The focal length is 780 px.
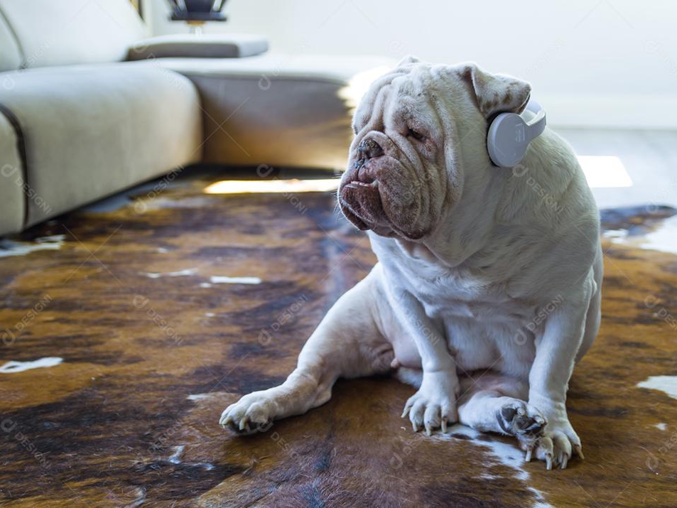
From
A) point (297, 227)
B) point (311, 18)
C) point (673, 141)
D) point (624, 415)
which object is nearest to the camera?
point (624, 415)

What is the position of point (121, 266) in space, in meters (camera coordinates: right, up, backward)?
(-0.71, -0.04, -2.56)

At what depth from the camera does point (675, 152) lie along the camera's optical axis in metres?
4.62

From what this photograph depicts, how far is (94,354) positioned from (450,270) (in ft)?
3.14

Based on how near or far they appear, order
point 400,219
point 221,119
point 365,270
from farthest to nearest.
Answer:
1. point 221,119
2. point 365,270
3. point 400,219

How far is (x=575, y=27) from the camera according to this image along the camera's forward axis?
218 inches

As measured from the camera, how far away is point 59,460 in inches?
55.7

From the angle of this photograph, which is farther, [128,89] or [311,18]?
[311,18]

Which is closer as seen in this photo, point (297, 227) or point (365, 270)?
point (365, 270)

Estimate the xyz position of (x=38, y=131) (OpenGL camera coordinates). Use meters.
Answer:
(-1.06, 0.43, -2.76)

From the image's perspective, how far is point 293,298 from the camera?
2273 mm

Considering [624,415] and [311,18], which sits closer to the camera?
[624,415]

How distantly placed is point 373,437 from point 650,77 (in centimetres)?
488

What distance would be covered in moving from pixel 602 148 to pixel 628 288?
2625 mm

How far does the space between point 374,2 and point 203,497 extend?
506 centimetres

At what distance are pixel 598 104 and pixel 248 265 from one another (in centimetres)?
391

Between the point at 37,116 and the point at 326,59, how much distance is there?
204 centimetres

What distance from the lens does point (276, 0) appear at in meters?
5.90

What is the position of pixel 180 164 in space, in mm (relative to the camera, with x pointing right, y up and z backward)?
(-784, 445, -3887)

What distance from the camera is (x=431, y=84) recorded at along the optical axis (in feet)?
4.26

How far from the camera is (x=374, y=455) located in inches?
55.7

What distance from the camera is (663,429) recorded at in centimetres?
152

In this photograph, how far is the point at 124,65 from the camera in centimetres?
395
